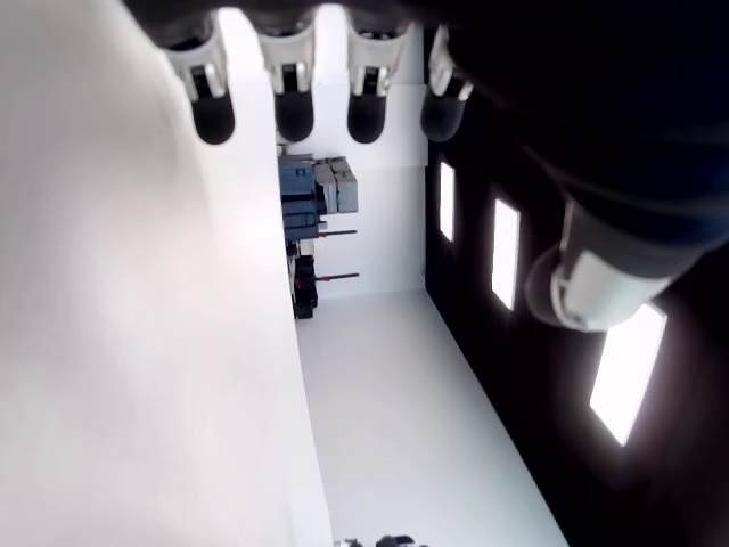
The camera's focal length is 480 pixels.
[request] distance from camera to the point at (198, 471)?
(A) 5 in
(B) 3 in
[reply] (A)
